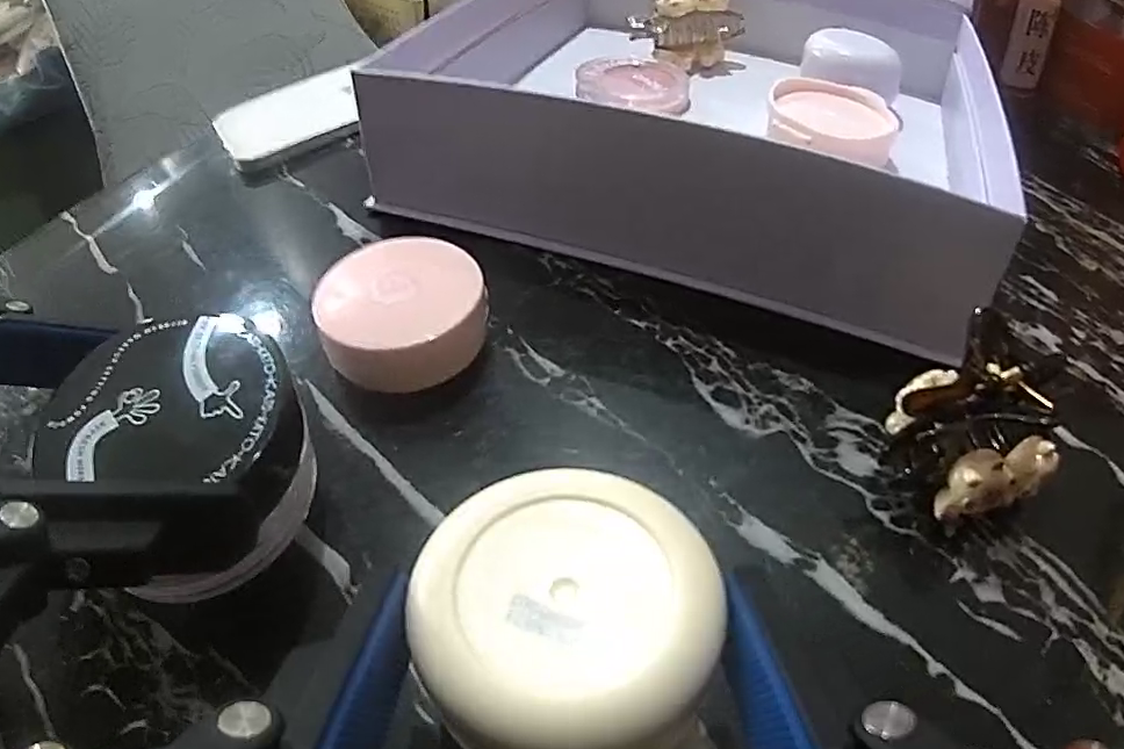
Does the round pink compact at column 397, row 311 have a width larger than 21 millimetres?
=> yes
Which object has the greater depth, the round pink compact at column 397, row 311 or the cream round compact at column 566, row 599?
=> the round pink compact
